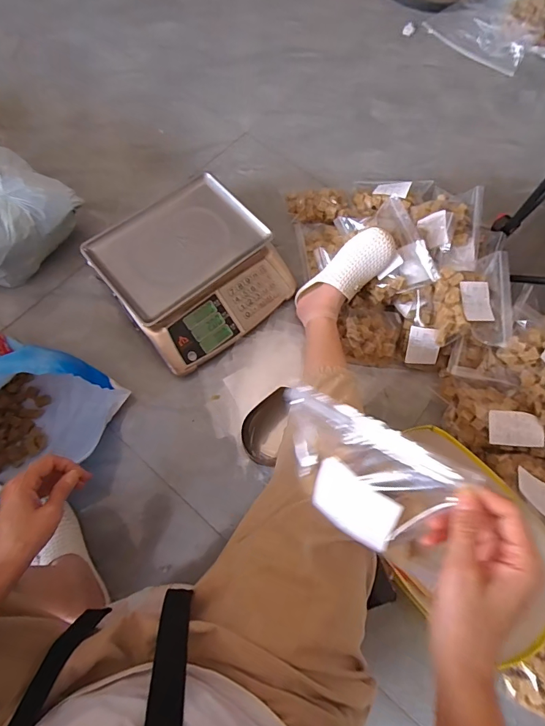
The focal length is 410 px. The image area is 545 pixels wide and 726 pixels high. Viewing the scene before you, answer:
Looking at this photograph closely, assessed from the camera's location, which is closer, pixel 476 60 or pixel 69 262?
pixel 69 262

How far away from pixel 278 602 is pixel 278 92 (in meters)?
1.203

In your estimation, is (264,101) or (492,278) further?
(264,101)

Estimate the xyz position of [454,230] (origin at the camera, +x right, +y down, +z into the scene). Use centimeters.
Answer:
(35.9, -26.5, 82.6)

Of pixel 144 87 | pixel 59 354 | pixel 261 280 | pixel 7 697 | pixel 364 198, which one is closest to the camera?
pixel 7 697

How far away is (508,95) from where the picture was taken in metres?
1.275

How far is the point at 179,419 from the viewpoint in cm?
81.4

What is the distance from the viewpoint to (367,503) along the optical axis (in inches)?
14.92

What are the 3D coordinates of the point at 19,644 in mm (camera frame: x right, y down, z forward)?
(-255, 283, 403)

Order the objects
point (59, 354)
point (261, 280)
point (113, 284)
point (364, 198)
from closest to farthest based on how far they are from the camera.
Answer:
point (59, 354) → point (113, 284) → point (261, 280) → point (364, 198)

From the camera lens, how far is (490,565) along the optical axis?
303mm

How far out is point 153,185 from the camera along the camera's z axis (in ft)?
3.230

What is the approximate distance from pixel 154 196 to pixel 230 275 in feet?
1.133

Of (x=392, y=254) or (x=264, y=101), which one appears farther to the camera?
(x=264, y=101)

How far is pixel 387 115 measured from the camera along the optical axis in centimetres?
113.0

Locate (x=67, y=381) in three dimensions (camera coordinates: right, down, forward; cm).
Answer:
(-41.2, 3.7, 79.8)

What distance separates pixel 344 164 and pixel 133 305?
0.687 m

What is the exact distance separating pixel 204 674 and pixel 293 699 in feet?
0.302

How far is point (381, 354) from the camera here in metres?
0.839

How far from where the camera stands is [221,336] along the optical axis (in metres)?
0.838

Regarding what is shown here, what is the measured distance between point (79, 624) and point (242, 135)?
108.7cm

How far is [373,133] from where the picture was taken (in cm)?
111.3

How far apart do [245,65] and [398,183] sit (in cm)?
57.2
